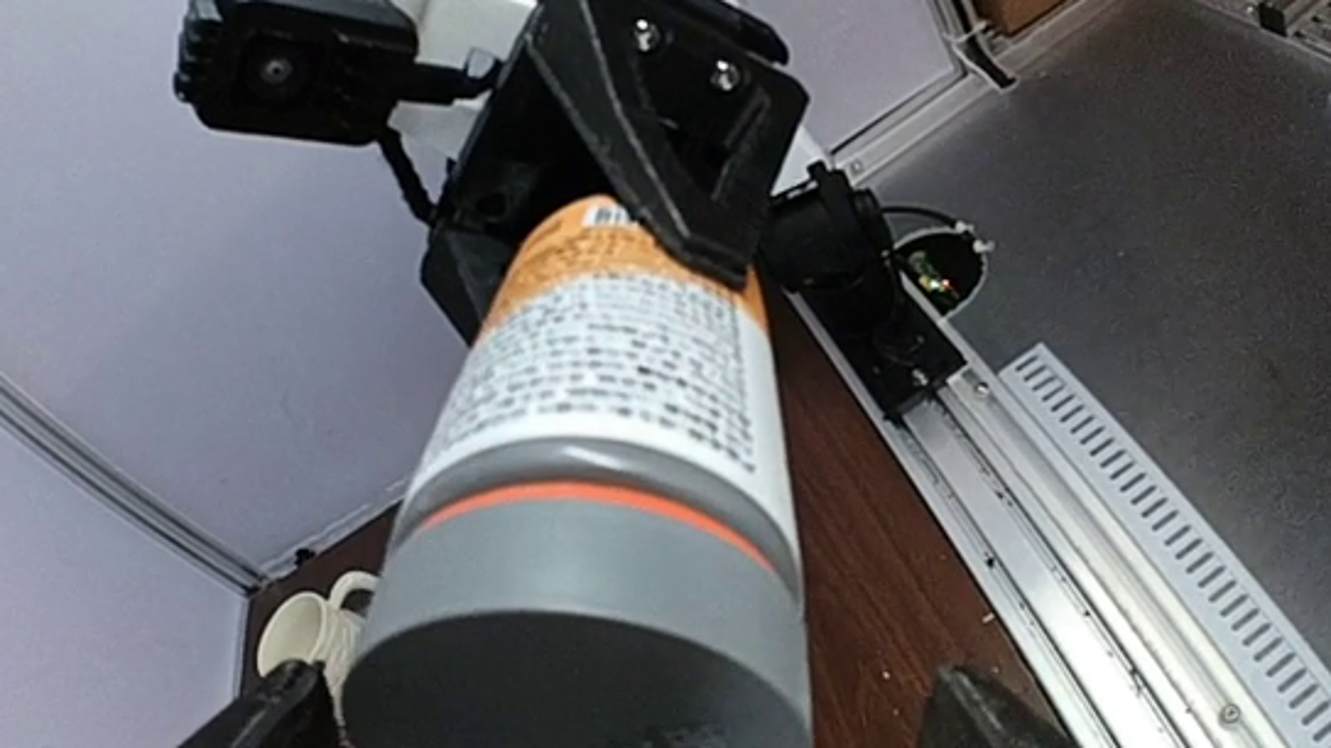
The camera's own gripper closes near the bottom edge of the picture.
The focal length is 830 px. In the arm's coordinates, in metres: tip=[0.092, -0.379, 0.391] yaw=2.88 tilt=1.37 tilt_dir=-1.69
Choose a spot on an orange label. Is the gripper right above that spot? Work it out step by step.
Orange label: pixel (591, 239)
Where the gripper would land: (631, 717)
Error right in the picture: about 0.007 m, after correcting for the viewing angle (in raw pixels, the point is left of the landing spot)
Error up in the picture: about 0.072 m
Picture right, in the arm's axes = (cos(yaw), sin(yaw)) = (cos(2.88), sin(2.88)) = (-0.966, 0.259)
Picture up, in the arm's axes = (-sin(yaw), cos(yaw)) = (-0.259, -0.966)
Move = error right * picture right + error up * picture up = 0.007 * (-0.966, 0.259) + 0.072 * (-0.259, -0.966) = (-0.025, -0.068) m
New position = tip + move = (0.092, -0.379) + (-0.025, -0.068) = (0.067, -0.447) m
Length of the move = sqrt((-0.025)^2 + (-0.068)^2) = 0.072 m
Lined up (within 0.02 m)? 0.072 >= 0.02, so no
